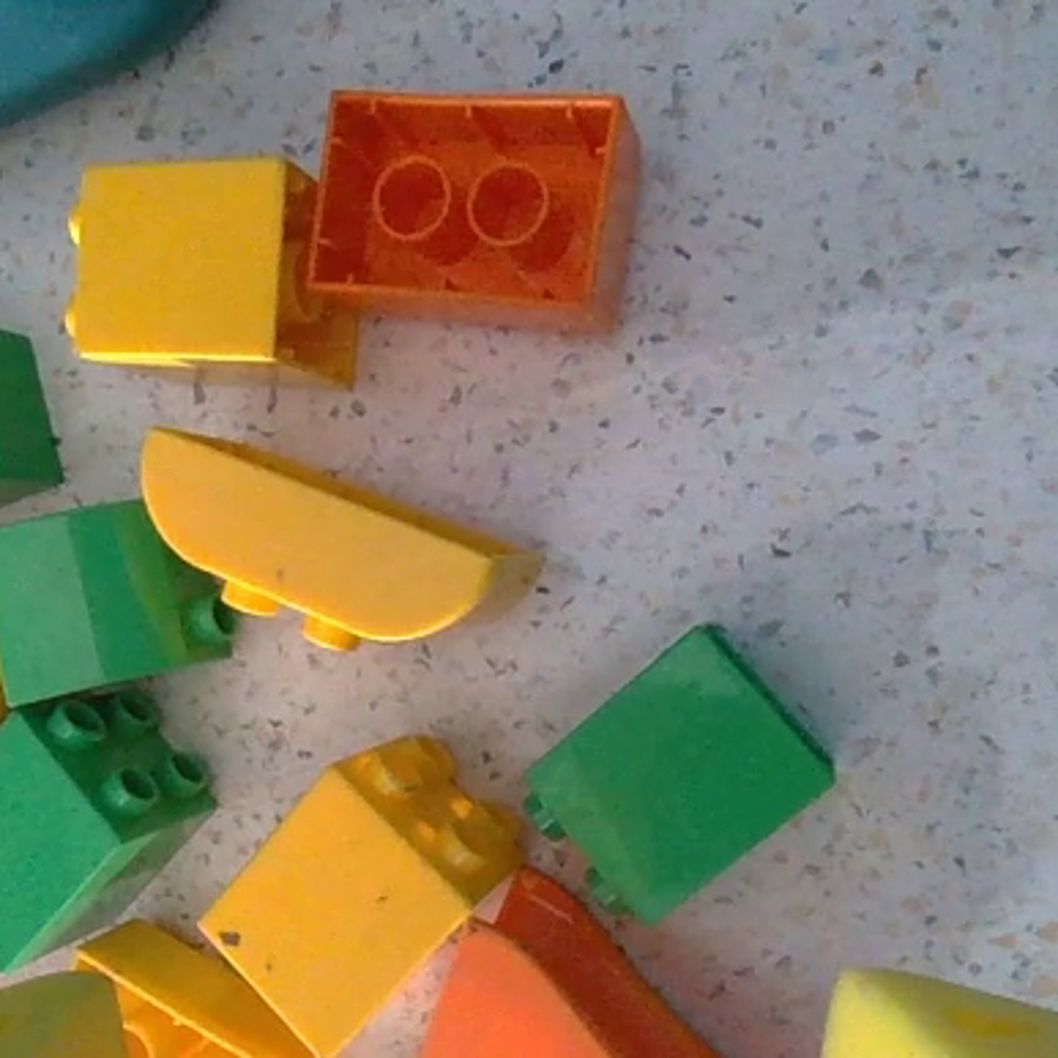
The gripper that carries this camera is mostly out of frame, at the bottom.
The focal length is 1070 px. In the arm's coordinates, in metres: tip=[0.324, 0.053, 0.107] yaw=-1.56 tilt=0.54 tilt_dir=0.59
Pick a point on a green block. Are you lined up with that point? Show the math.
Green block: pixel (690, 764)
Spot straight below the gripper: (628, 838)
Error right in the picture: about 0.010 m
Error up in the picture: about 0.012 m
Picture right, in the arm's axes = (cos(yaw), sin(yaw)) = (cos(-1.56), sin(-1.56)) = (0.011, -1.000)
Picture up, in the arm's axes = (-sin(yaw), cos(yaw)) = (1.000, 0.011)
Move = error right * picture right + error up * picture up = 0.010 * (0.011, -1.000) + 0.012 * (1.000, 0.011) = (0.012, -0.010) m
Goal = tip + move = (0.324, 0.053) + (0.012, -0.010) = (0.336, 0.043) m
Distance to move = sqrt(0.012^2 + (-0.010)^2) = 0.016 m
Lined up (within 0.02 m)? 0.016 < 0.02, so yes
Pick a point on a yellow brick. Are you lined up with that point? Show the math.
Yellow brick: pixel (192, 244)
Spot straight below the gripper: (628, 838)
Error right in the picture: about -0.065 m
Error up in the picture: about 0.096 m
Picture right, in the arm's axes = (cos(yaw), sin(yaw)) = (cos(-1.56), sin(-1.56)) = (0.011, -1.000)
Picture up, in the arm's axes = (-sin(yaw), cos(yaw)) = (1.000, 0.011)
Move = error right * picture right + error up * picture up = -0.065 * (0.011, -1.000) + 0.096 * (1.000, 0.011) = (0.095, 0.066) m
Goal = tip + move = (0.324, 0.053) + (0.095, 0.066) = (0.419, 0.119) m
Distance to move = sqrt(0.095^2 + 0.066^2) = 0.116 m
Lined up (within 0.02 m)? 0.116 >= 0.02, so no
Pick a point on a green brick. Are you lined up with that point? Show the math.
Green brick: pixel (72, 807)
Spot straight below the gripper: (628, 838)
Error right in the picture: about -0.093 m
Error up in the picture: about 0.003 m
Picture right, in the arm's axes = (cos(yaw), sin(yaw)) = (cos(-1.56), sin(-1.56)) = (0.011, -1.000)
Picture up, in the arm's axes = (-sin(yaw), cos(yaw)) = (1.000, 0.011)
Move = error right * picture right + error up * picture up = -0.093 * (0.011, -1.000) + 0.003 * (1.000, 0.011) = (0.002, 0.093) m
Goal = tip + move = (0.324, 0.053) + (0.002, 0.093) = (0.326, 0.146) m
Distance to move = sqrt(0.002^2 + 0.093^2) = 0.093 m
Lined up (within 0.02 m)? 0.093 >= 0.02, so no
